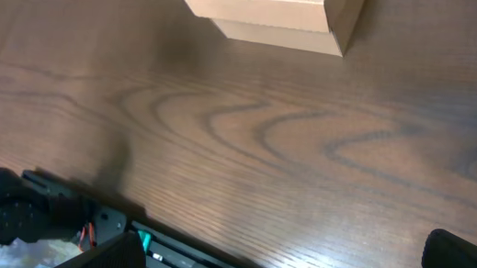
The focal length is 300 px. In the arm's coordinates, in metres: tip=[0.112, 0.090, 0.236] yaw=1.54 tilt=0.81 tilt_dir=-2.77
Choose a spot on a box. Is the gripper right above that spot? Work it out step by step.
Box: at (289, 13)
Spot straight below the gripper: (370, 240)
Error right in the picture ≈ -0.055 m
Error up in the picture ≈ 0.233 m
Picture right, in the arm's axes = (cos(yaw), sin(yaw)) = (cos(1.54), sin(1.54)) = (0.031, 1.000)
Picture up, in the arm's axes = (-sin(yaw), cos(yaw)) = (-1.000, 0.031)
Move = error right × picture right + error up × picture up = -0.055 × (0.031, 1.000) + 0.233 × (-1.000, 0.031) = (-0.235, -0.048) m
New position = tip + move = (0.112, 0.090) + (-0.235, -0.048) = (-0.123, 0.042) m
Distance to move = √((-0.235)² + (-0.048)²) = 0.240 m
Lined up (within 0.02 m)? 0.240 ≥ 0.02, so no
